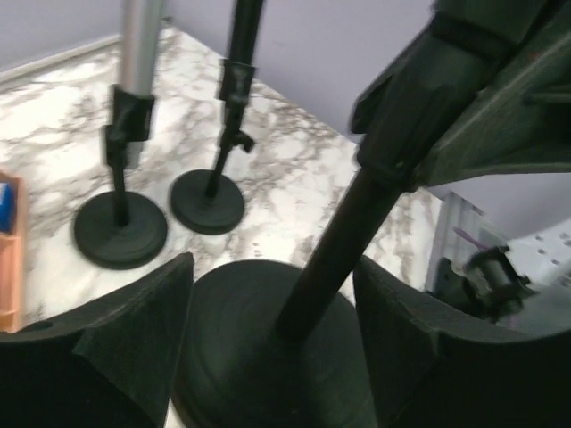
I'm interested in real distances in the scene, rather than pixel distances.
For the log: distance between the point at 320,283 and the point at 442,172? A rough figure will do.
Approx. 64 mm
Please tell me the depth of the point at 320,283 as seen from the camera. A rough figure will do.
Approx. 139 mm
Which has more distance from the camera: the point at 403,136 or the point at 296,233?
The point at 296,233
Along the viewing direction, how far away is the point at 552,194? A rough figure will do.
Approx. 692 mm
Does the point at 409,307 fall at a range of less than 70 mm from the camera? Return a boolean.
False
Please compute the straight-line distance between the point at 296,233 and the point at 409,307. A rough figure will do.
Approx. 464 mm
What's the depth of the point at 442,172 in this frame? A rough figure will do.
Approx. 100 mm
